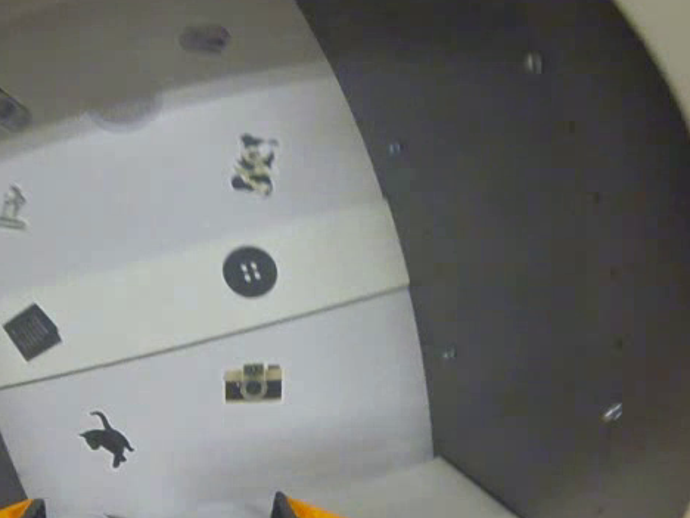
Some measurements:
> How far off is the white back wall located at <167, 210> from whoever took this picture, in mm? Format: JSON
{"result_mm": 335}
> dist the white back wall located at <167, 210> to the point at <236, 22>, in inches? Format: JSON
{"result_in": 8}
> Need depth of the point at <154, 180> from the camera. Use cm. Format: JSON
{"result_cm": 33}
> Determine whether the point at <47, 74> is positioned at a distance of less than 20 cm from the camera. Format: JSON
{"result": false}
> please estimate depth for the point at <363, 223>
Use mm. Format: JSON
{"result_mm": 373}
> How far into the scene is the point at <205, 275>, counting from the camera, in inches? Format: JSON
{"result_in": 13}
